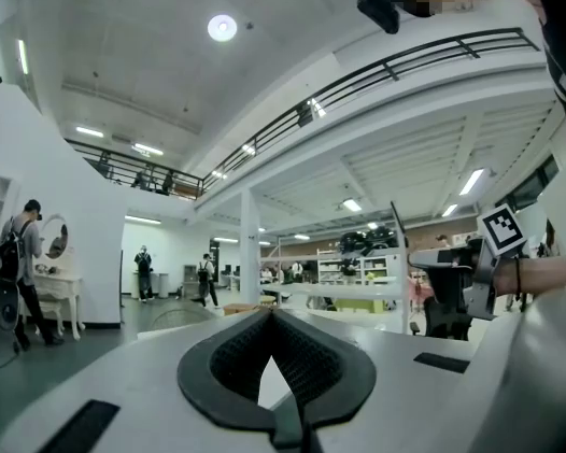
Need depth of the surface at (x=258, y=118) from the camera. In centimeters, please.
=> 455.3 cm
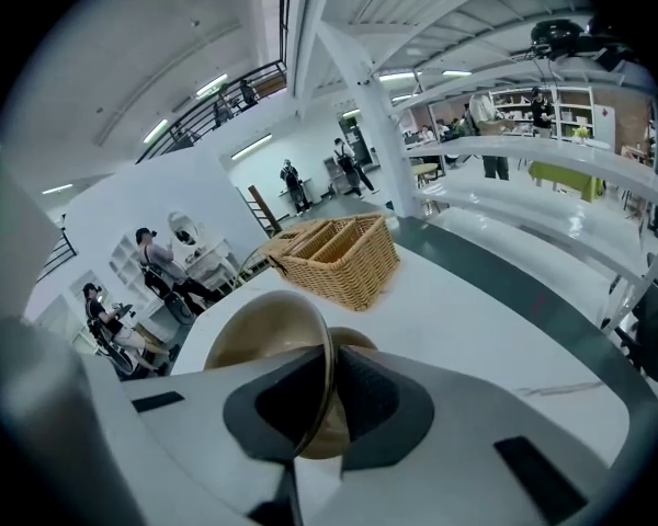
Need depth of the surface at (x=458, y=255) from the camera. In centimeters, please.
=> 114.6 cm
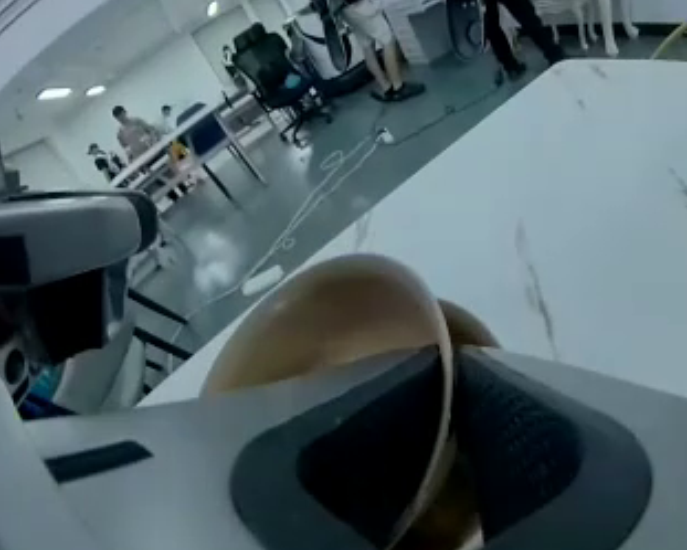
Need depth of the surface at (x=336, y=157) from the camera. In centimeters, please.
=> 240.4 cm
